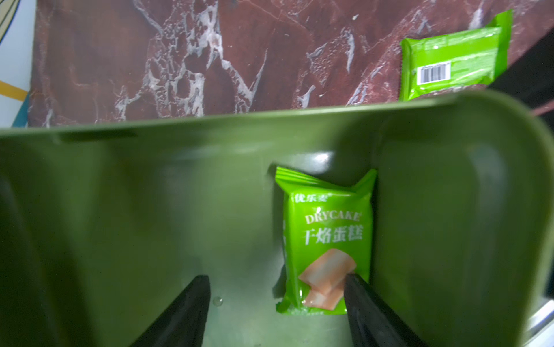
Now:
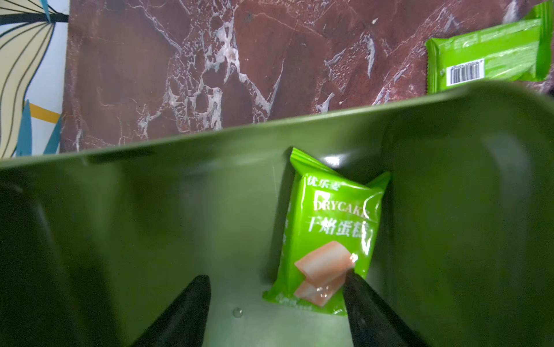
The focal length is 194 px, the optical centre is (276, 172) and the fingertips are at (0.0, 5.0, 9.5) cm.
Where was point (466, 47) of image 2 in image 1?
[435, 49]
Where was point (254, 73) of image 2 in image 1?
[237, 61]
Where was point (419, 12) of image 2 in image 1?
[396, 12]
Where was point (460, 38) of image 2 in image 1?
[431, 40]
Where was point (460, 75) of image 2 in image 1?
[429, 75]
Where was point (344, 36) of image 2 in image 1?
[326, 29]
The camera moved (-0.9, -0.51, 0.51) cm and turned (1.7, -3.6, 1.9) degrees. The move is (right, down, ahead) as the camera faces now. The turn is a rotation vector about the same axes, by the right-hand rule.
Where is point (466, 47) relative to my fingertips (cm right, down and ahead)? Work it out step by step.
Match in image 1: (435, 49)
Lens distortion: small
Without the rotation = (435, 49) rotated by (-1.7, 3.6, -1.9) degrees = (449, 45)
Parallax in x = 449 - 466 = -17 px
Pixels from centre = 449 - 276 = 173 px
Depth = (focal length * move right - pixels from centre * move ahead) / parallax = (194 * (-0.9) - 173 * 0.51) / (-17) = (-174.6 - 88.23) / (-17) = -262.83 / (-17) = 15.5 cm
Right of the camera: about 15.2 cm
Down from the camera: about -9.4 cm
From the fingertips = (right, down, depth) - fingertips = (15.2, -9.4, 15.5) - (0.0, 5.0, 9.5) = (15.2, -14.4, 6.0) cm
Is that point where the fingertips would close? no
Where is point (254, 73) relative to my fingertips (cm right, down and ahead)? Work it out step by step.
Match in image 1: (237, 61)
Lens distortion: small
Without the rotation = (237, 61) rotated by (-1.7, 3.6, -1.9) degrees = (247, 71)
Parallax in x = 247 - 254 = -7 px, too small to triangulate
Estimated depth: about 23.1 cm
Right of the camera: about -2.6 cm
Down from the camera: about -11.0 cm
From the fingertips = (right, down, depth) - fingertips = (-2.6, -11.0, 23.1) - (0.0, 5.0, 9.5) = (-2.6, -16.0, 13.6) cm
Is that point where the fingertips would close? no
